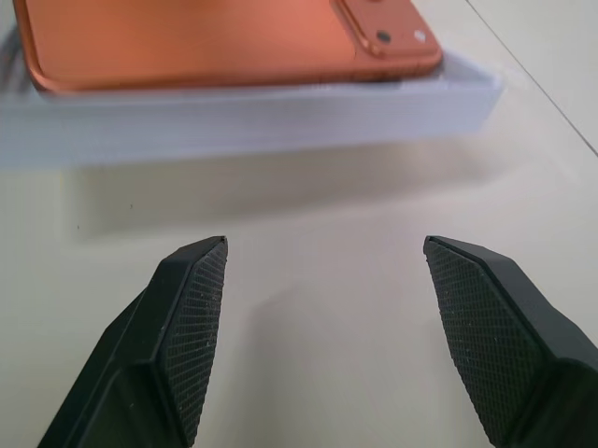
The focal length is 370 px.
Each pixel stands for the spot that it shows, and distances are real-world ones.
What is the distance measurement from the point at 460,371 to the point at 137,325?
0.068 meters

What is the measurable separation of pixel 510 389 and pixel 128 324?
6.7 cm

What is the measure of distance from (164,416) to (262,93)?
9.3 centimetres

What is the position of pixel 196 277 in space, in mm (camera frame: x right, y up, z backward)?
(-20, -11, -74)

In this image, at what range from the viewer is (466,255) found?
0.263 feet

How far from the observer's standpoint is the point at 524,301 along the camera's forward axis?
6.5cm

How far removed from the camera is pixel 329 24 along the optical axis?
14.3 cm

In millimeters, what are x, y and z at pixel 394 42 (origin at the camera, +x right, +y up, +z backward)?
(39, 71, -143)

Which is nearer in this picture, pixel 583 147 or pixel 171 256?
pixel 171 256

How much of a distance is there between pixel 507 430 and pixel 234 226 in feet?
0.339

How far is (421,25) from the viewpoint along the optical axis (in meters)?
0.156

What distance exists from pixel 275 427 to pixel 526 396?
67mm

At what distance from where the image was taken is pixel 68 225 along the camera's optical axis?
0.132 meters

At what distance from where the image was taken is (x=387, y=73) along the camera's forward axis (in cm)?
14.2

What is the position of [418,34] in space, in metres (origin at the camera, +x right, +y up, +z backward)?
(0.051, 0.079, -0.151)

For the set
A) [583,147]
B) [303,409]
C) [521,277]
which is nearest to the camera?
[521,277]

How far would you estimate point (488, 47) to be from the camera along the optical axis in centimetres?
25.3

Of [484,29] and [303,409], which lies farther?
[484,29]

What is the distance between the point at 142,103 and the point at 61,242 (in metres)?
0.061

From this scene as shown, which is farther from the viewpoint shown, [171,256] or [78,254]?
[78,254]

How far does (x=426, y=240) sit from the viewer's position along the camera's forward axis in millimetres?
103

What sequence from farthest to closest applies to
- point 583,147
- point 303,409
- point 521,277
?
point 583,147, point 303,409, point 521,277

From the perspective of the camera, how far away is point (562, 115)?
22.6cm
